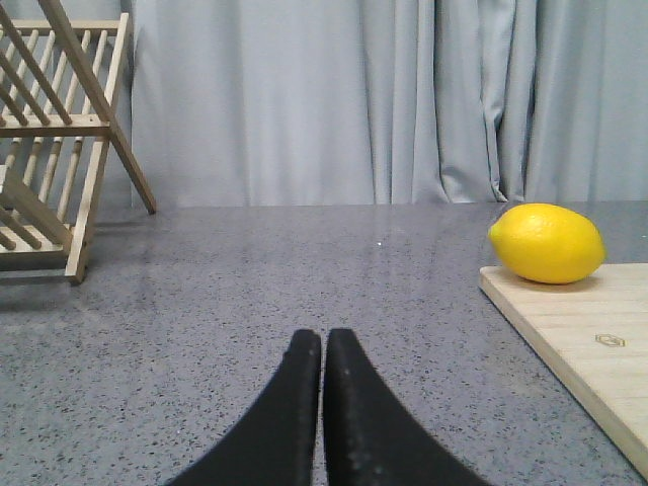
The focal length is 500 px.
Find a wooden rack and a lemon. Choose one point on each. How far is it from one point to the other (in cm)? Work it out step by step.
Wooden rack: at (51, 56), depth ≈ 67.5 cm
Lemon: at (548, 243), depth ≈ 38.4 cm
Gap in the image plane ≈ 58.7 cm
Depth gap = 67.5 - 38.4 = 29.1 cm
Distance = sqrt(gap in the image plane^2 + depth gap^2) = sqrt(58.7^2 + 29.1^2) = 65.5 cm
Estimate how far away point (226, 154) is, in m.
0.76
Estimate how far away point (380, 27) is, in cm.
72.6
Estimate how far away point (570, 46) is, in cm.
72.7
